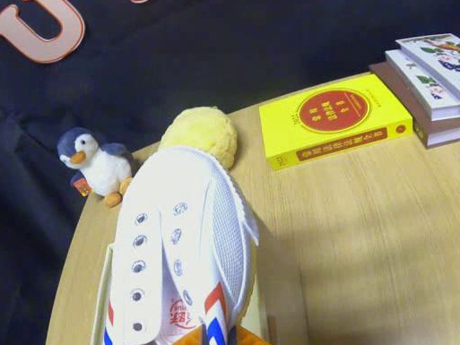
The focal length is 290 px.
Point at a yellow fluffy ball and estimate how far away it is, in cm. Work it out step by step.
Position in the image: (200, 133)
Opposite edges: (171, 123), (239, 143)
Apparent size = sqrt((239 - 171)^2 + (143 - 123)^2) = 71 px
Actual size ≈ 13.6 cm
Distance = focal length * actual size / apparent size = 290 * 13.6 / 71 = 55.5 cm
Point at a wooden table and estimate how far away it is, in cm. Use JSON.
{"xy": [442, 269], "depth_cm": 28.2}
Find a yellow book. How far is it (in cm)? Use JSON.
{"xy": [334, 118], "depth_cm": 47.5}
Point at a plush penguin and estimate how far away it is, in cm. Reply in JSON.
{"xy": [97, 166], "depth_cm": 63.6}
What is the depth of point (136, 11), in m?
0.538
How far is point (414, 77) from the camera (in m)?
0.402
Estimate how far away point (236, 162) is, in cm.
58.9
